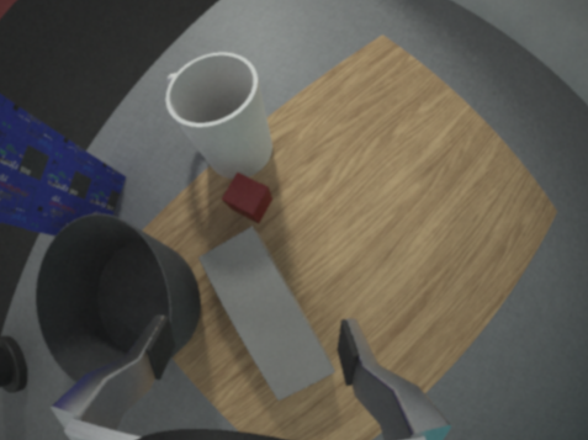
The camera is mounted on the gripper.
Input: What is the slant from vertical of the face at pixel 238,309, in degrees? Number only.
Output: 90
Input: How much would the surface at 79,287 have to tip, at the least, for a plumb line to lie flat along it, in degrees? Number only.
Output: 6
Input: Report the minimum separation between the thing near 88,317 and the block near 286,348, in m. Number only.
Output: 0.019
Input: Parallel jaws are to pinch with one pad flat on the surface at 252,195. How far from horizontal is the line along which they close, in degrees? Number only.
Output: 90
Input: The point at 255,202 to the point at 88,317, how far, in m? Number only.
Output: 0.224
